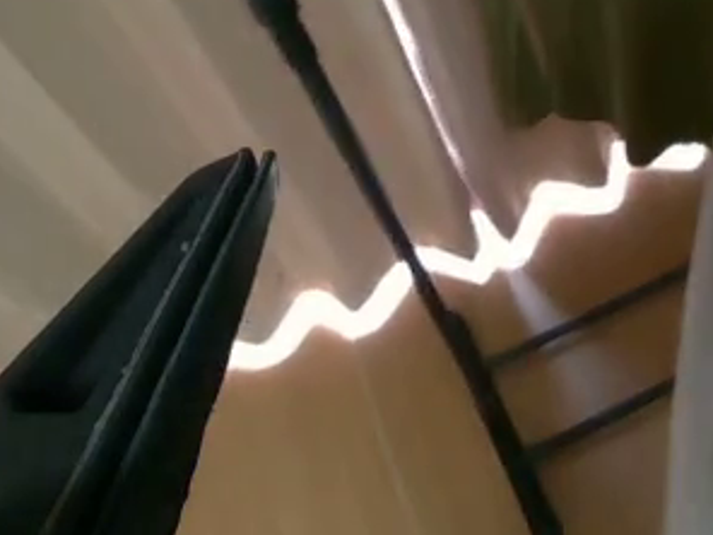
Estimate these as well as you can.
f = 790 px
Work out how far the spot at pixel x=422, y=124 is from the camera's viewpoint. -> roughly 97.4 cm
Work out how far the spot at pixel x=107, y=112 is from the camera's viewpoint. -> roughly 89.5 cm
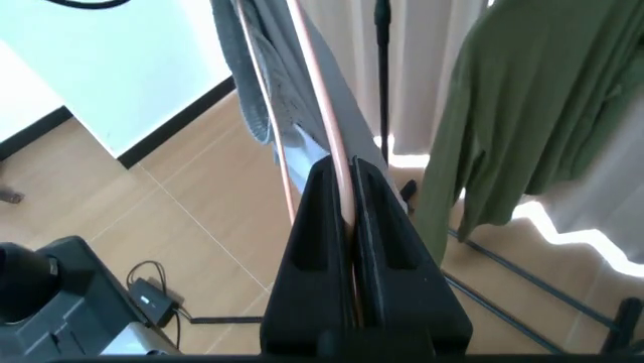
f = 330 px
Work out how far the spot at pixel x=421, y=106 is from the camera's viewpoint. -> roughly 104.5 cm
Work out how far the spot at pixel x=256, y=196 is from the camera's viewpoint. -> roughly 142.1 cm
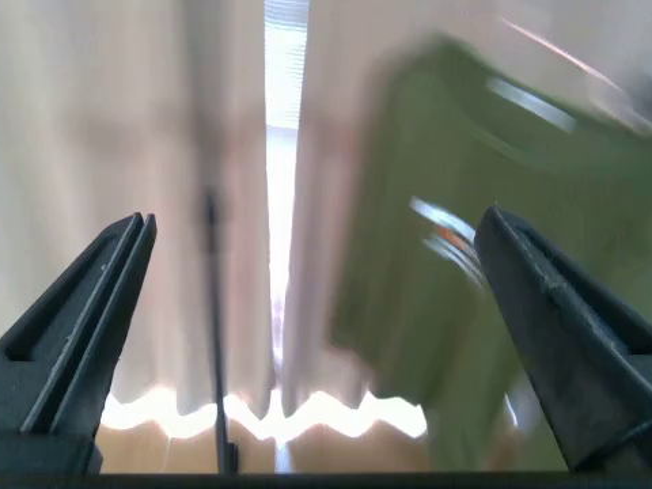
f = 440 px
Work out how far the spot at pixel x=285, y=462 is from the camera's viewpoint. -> roughly 104.3 cm
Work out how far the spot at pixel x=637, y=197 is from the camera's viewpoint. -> roughly 40.0 cm
